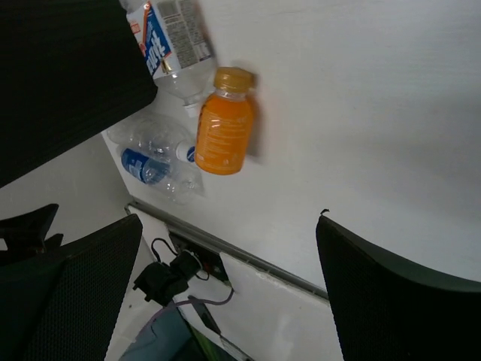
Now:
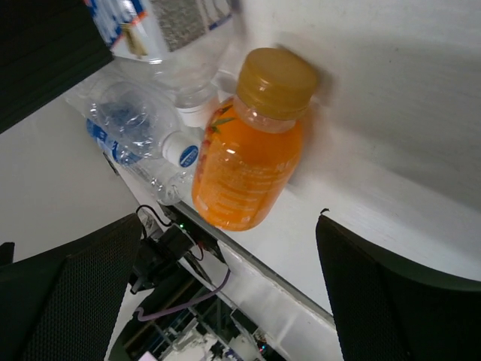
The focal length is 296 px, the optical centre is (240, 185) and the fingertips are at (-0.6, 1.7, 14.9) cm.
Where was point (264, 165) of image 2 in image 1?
[231, 118]
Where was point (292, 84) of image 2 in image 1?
[239, 75]
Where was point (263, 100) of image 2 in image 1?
[227, 84]
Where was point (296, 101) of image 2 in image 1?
[242, 82]
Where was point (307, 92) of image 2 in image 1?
[247, 79]
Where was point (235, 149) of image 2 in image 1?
[215, 111]
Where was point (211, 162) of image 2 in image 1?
[203, 123]
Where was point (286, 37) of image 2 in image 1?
[236, 62]
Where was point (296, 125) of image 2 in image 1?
[246, 100]
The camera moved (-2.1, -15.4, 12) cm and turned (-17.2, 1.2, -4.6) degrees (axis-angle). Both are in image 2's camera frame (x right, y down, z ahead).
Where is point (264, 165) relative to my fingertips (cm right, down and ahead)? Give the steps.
Match in image 1: (231, 118)
Lens distortion: small
With the camera's turn undone = (231, 118) rotated by (17.2, -1.2, 4.6) degrees = (233, 14)
Parallax in y = 14 − 165 = -151 px
Pixels from centre = 14 − 185 = -171 px
Depth = (focal length × move down − pixels from centre × move ahead) ÷ parallax = (296 × (-15.4) − (-171) × 12) ÷ (-151) = (-4558.4 − (-2052)) ÷ (-151) = -2506.4 ÷ (-151) = 16.6 cm
Right of the camera = (x − centre x) × depth ÷ focal length = (264 − 240) × 16.6 ÷ 296 = 1.3 cm
Down from the camera = (y − centre y) × depth ÷ focal length = (165 − 185) × 16.6 ÷ 296 = -1.1 cm
Offset = (right, down, depth) − fingertips = (1.3, -1.1, 16.6) − (-0.6, 1.7, 14.9) = (1.9, -2.8, 1.7) cm
Would closing now pinch that exact spot? no
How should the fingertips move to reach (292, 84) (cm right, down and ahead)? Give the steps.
Match in image 1: (239, 75)
Lens distortion: small
With the camera's turn undone = (239, 75) rotated by (17.2, -1.2, 4.6) degrees = (246, -43)
Parallax in y = -43 − 84 = -127 px
Pixels from centre = -43 − 185 = -228 px
Depth = (focal length × move down − pixels from centre × move ahead) ÷ parallax = (296 × (-15.4) − (-228) × 12) ÷ (-127) = (-4558.4 − (-2736)) ÷ (-127) = -1822.4 ÷ (-127) = 14.3 cm
Right of the camera = (x − centre x) × depth ÷ focal length = (292 − 240) × 14.3 ÷ 296 = 2.5 cm
Down from the camera = (y − centre y) × depth ÷ focal length = (84 − 185) × 14.3 ÷ 296 = -4.9 cm
Offset = (right, down, depth) − fingertips = (2.5, -4.9, 14.3) − (-0.6, 1.7, 14.9) = (3.1, -6.6, -0.6) cm
Would closing now pinch that exact spot? no
